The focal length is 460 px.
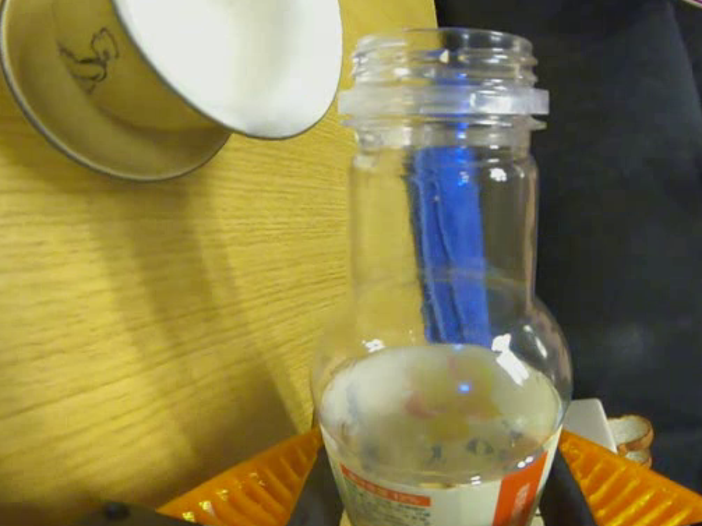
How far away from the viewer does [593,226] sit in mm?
468

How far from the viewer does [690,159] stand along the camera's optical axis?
0.392 metres

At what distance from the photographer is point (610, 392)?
474 millimetres

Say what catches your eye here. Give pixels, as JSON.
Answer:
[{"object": "clear water bottle", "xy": [445, 307]}, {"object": "teacup", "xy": [210, 2]}]

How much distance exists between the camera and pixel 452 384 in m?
0.080

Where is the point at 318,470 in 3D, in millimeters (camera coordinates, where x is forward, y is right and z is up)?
(110, -12, -64)

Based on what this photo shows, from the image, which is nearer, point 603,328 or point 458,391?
point 458,391

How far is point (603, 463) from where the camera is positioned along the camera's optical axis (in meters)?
0.097

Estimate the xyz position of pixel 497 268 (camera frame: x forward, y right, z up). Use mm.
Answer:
(81, 28, -1)

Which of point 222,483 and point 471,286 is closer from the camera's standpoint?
point 471,286

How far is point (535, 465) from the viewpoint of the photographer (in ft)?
0.267

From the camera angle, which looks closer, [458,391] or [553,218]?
[458,391]

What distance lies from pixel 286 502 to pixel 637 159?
52.4 centimetres

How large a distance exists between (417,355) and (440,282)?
0.054ft

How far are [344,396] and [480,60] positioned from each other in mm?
79

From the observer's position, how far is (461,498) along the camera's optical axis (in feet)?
0.254

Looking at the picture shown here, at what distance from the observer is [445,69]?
7.1 centimetres

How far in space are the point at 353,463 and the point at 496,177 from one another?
72 millimetres
